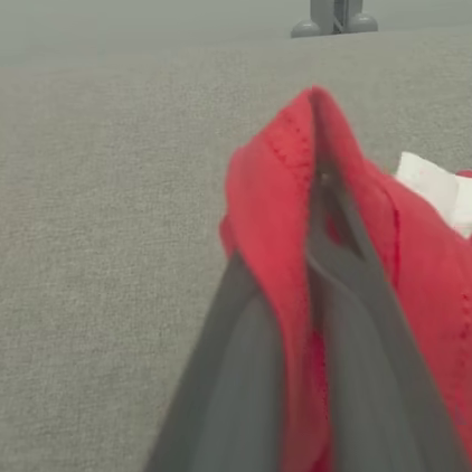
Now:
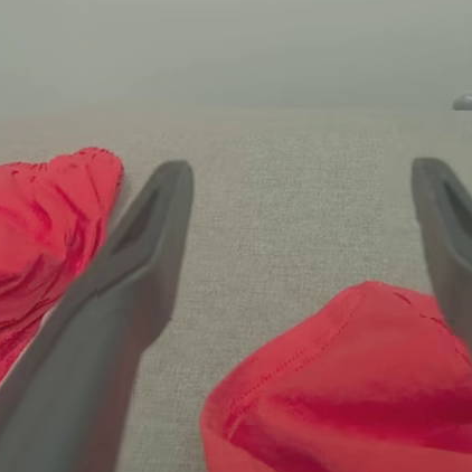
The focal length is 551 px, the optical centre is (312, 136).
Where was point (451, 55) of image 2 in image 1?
out of view
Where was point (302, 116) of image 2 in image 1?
[100, 64]
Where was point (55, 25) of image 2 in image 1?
out of view
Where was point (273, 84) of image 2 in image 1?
[90, 30]
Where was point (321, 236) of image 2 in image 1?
[113, 205]
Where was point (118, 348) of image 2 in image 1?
on the gripper
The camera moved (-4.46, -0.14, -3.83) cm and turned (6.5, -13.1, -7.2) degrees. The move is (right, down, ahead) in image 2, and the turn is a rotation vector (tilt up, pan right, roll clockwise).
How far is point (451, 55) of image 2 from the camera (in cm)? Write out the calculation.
Same point in image 1: out of view, so can't triangulate
Estimated depth ≈ 72.2 cm
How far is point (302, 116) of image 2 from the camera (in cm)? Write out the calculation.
Same point in image 1: (100, 64)
Lens distortion: small
Without the rotation = (100, 64) rotated by (-6.5, 13.1, 7.2) degrees = (242, 113)
Shift in x = 242 - 302 = -60 px
Pixels from centre = 242 - 312 = -70 px
Depth = (focal length × move right - pixels from centre × move ahead) / shift = (551 × (-4.46) - (-70) × (-3.83)) / (-60) = (-2457.46 - 268.1) / (-60) = -2725.56 / (-60) = 45.4 cm
